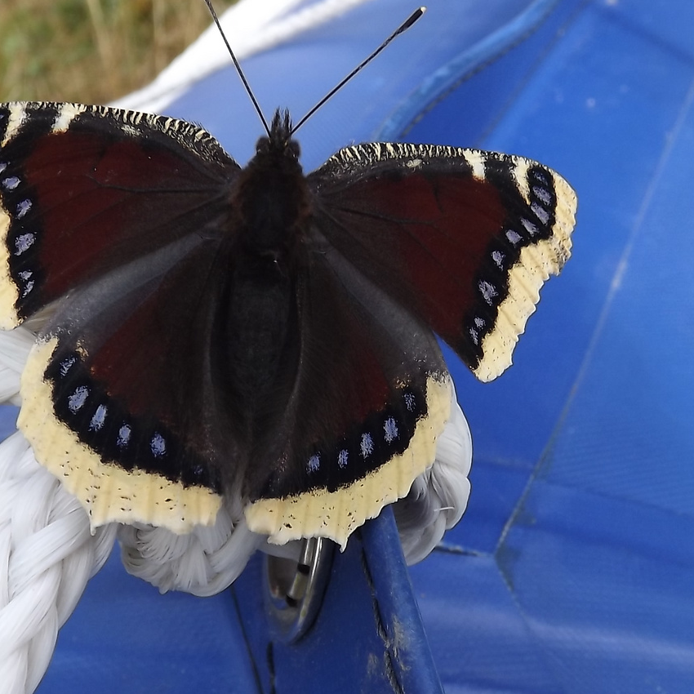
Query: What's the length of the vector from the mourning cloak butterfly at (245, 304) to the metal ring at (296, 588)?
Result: 0.035 m
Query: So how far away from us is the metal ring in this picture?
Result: 0.109 m
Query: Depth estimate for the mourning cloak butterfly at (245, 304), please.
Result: 0.129 m
